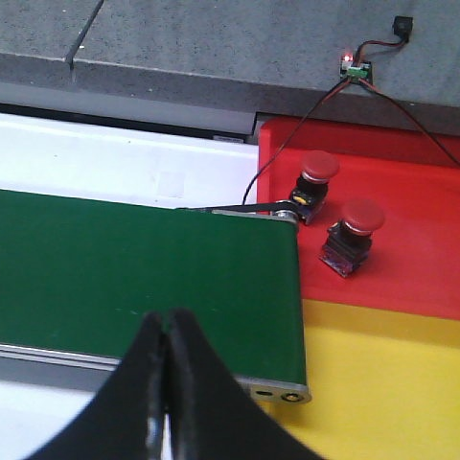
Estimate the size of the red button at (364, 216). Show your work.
Physical size ~ 3.6 cm
Edges: (342, 216), (384, 216)
Apparent size = 384 - 342 = 42 px
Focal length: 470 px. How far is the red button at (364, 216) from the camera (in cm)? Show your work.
Distance = focal length * physical size / apparent size = 470 * 3.6 / 42 = 40.3 cm
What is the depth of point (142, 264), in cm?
39.1
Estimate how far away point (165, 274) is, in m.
0.386
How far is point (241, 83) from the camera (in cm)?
52.7
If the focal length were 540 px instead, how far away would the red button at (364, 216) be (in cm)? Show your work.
Distance = focal length * physical size / apparent size = 540 * 3.6 / 42 = 46.3 cm
